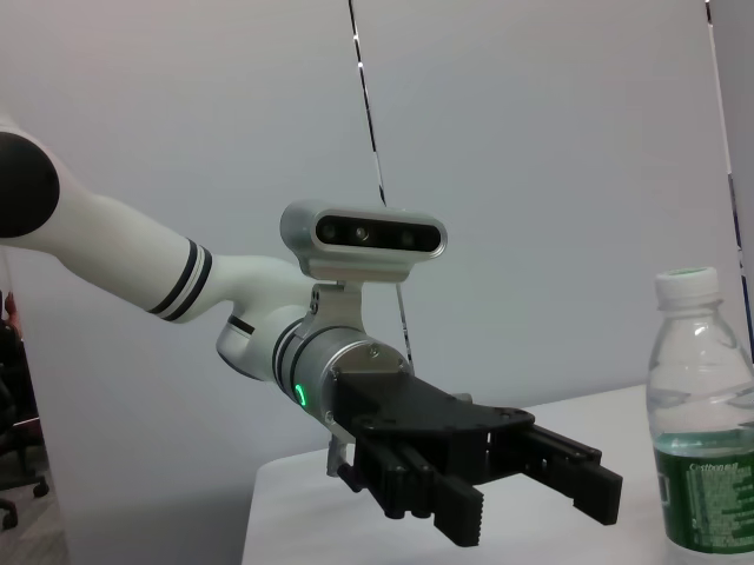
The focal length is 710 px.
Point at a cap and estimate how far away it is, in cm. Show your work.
Pixel: (681, 287)
Opposite edges: (685, 268), (689, 306)
Size in the image = √((689 − 685)² + (306 − 268)²) = 38 px
Physical size ≈ 2.2 cm
Depth = focal length × physical size / size in the image = 710 × 2.2 / 38 = 41.1 cm
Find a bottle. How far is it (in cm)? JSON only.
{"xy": [700, 389], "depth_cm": 38.2}
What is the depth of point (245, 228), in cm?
79.3
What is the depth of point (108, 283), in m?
0.461
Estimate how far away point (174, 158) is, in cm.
78.1
